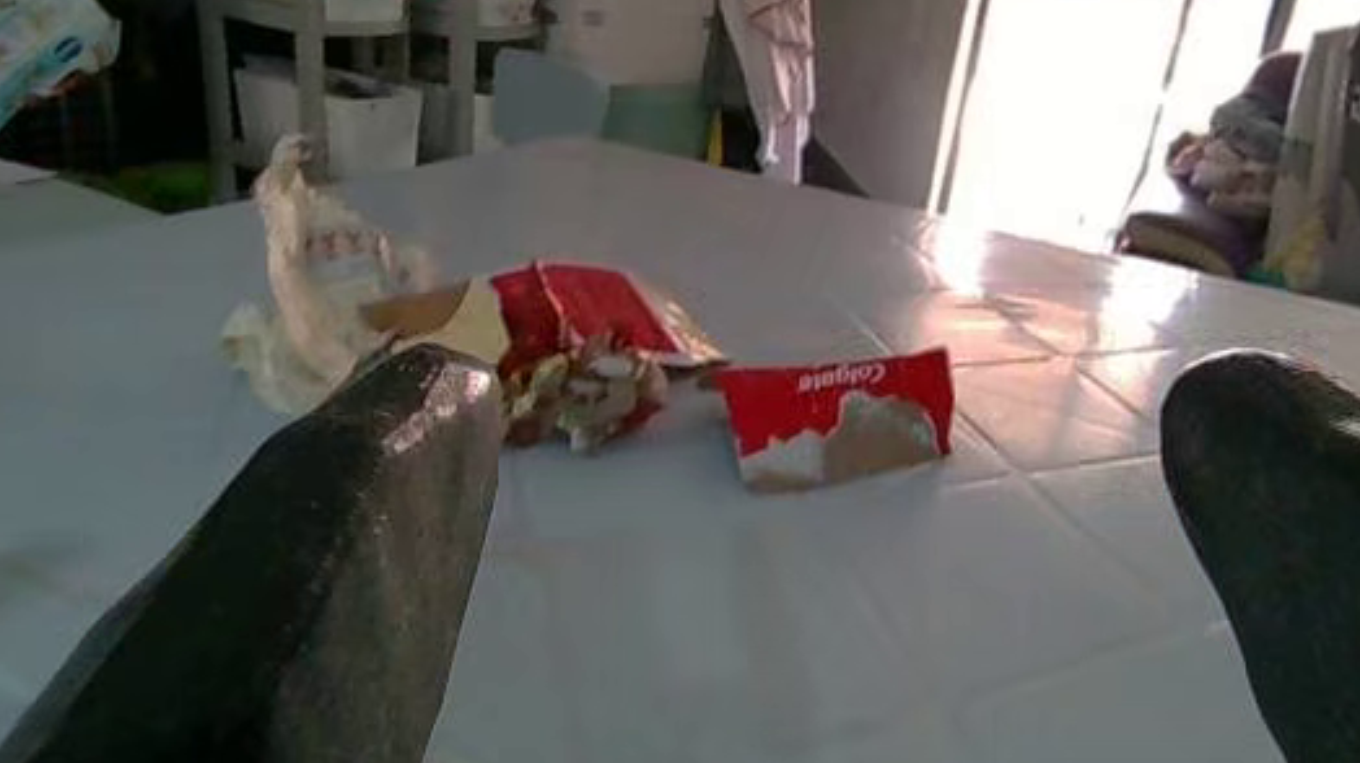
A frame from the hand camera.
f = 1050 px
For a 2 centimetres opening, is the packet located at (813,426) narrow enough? No
